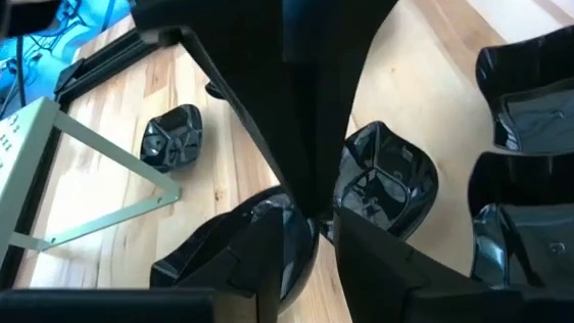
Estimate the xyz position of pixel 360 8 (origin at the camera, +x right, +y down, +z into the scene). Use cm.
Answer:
(1.8, -3.8, 8.3)

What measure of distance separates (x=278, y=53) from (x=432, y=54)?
0.845ft

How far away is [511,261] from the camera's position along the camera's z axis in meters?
0.193

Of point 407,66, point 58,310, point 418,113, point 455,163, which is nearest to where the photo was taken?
point 58,310

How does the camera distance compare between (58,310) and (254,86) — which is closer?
(58,310)

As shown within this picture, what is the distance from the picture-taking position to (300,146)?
100 mm

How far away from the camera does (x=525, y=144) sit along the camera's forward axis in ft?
0.729

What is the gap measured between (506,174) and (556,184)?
0.089 feet

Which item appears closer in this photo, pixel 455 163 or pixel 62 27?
pixel 455 163

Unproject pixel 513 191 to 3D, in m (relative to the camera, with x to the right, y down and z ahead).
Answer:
(0.137, 0.018, 0.201)

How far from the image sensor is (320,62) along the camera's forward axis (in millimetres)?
88

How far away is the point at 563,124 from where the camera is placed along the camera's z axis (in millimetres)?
219

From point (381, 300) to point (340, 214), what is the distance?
0.034 metres

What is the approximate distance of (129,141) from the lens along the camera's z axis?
1.440 feet

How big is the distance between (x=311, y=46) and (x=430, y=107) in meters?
0.213

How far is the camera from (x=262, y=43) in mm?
79

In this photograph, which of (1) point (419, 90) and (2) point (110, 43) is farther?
(2) point (110, 43)

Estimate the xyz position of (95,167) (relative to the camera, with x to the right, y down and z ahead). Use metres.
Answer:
(-0.262, 0.008, 0.444)

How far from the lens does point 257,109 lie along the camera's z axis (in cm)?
8.9

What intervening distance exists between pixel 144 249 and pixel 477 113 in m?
0.321

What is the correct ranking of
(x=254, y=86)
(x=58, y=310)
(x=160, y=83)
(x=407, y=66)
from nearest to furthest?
(x=58, y=310)
(x=254, y=86)
(x=407, y=66)
(x=160, y=83)

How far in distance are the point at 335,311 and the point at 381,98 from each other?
17.9cm

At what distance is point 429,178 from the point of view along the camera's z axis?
0.703ft
